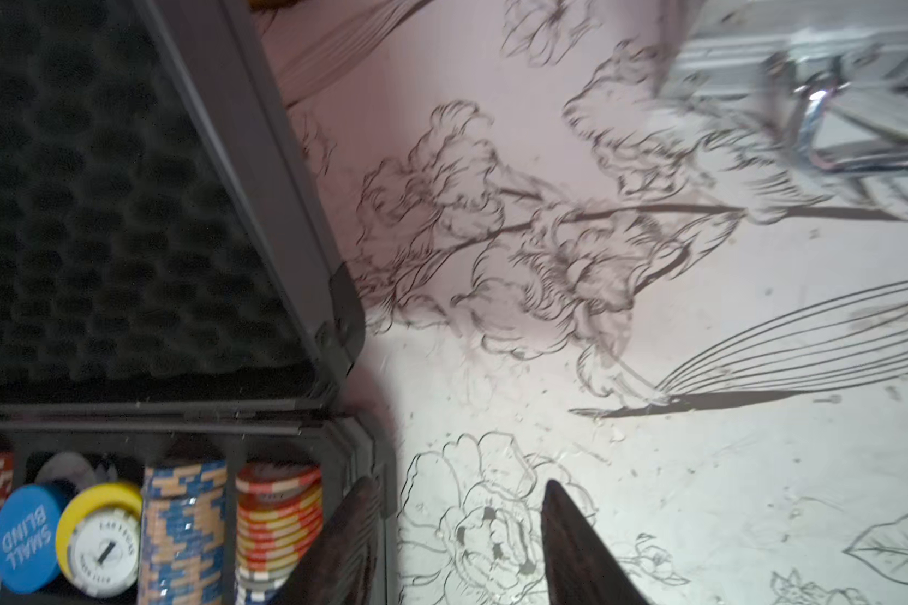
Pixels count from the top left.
how much sideways and how much vertical for the gripper to target the chrome handle at pixel (806, 158)
Right: 159 millimetres / up: 63 millimetres.

gripper pushed 230 millimetres where it points... still short of the chrome handle at pixel (806, 158)?
No.

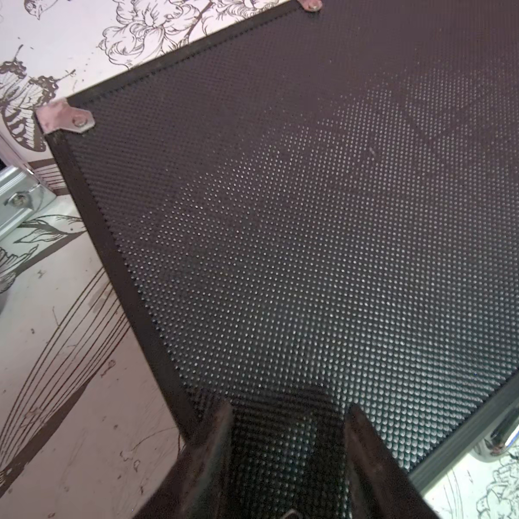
how much sideways and how much vertical for the gripper to target the handle at pixel (492, 447)
Right: 108 millimetres / down: 68 millimetres.

gripper pushed 16 millimetres where it points... still short of the handle at pixel (492, 447)?
Yes.

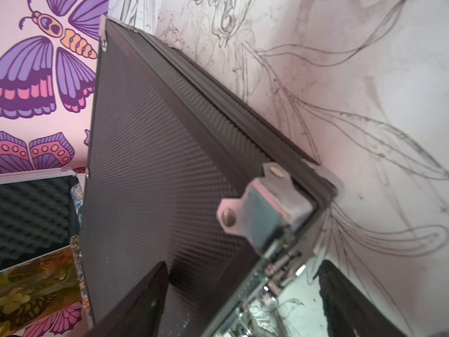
how much sideways and how much vertical for the gripper to target the silver latch at pixel (272, 208)
Right: 8 millimetres / up: 52 millimetres.

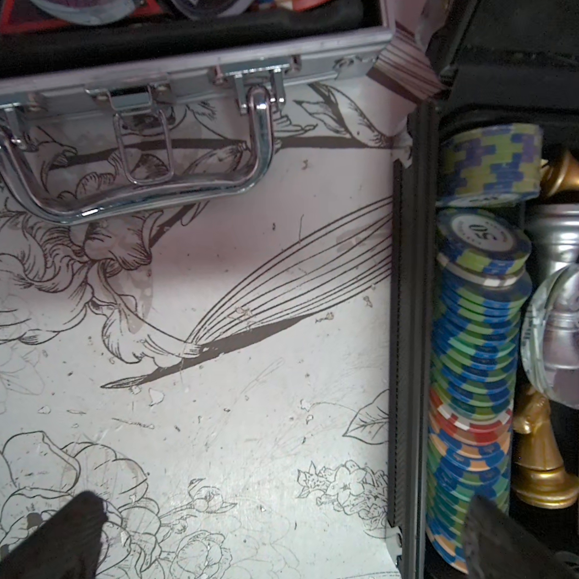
how much sideways and how much vertical for the gripper to target the handle at pixel (159, 194)
Left: 51 millimetres / up: 57 millimetres.

